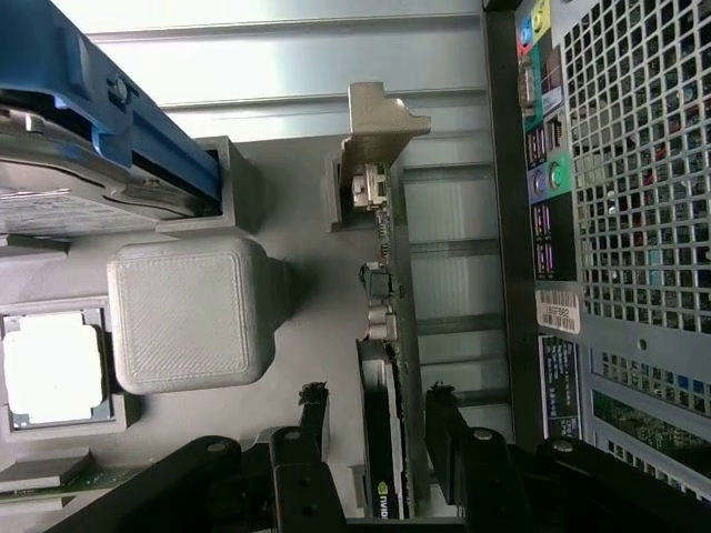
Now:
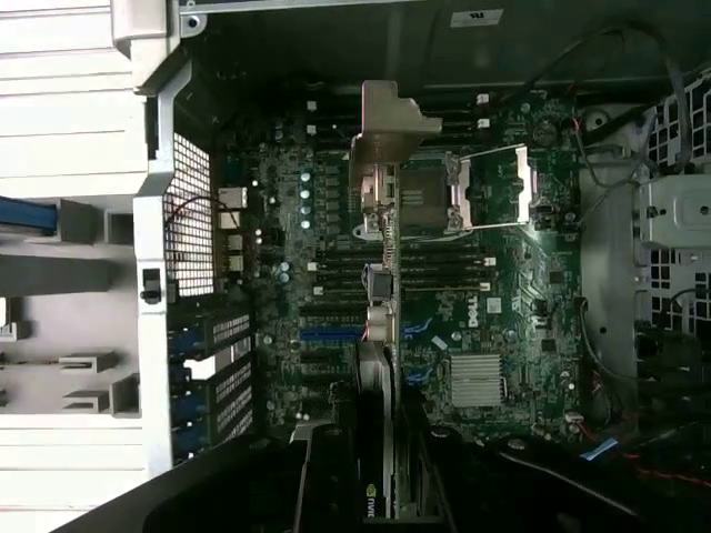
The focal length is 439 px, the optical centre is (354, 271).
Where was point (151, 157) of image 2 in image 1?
out of view
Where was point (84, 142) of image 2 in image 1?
[228, 46]
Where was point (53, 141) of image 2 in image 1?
[167, 45]
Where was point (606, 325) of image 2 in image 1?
out of view
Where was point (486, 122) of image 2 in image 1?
out of view
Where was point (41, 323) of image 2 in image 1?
[163, 389]
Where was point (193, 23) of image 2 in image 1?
out of view
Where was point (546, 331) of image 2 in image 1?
out of view
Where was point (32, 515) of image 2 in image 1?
out of view
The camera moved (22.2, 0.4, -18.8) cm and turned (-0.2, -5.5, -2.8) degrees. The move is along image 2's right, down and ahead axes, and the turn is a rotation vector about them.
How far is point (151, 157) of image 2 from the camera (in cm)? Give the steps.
Same point in image 1: out of view, so can't triangulate
Depth by eye ≈ 25.6 cm
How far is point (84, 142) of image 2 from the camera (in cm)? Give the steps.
Same point in image 1: (228, 46)
Lens distortion: small
With the camera's turn undone = (228, 46) rotated by (0.2, 5.5, 2.8) degrees = (283, 44)
Disparity in x = 283 - 84 = 199 px
Pixels from centre = 283 - 354 = -71 px
Depth = (focal length × move right - pixels from centre × move ahead) / disparity = (439 × 22.2 - (-71) × (-18.8)) / 199 = (9745.8 - 1334.8) / 199 = 8411 / 199 = 42.3 cm
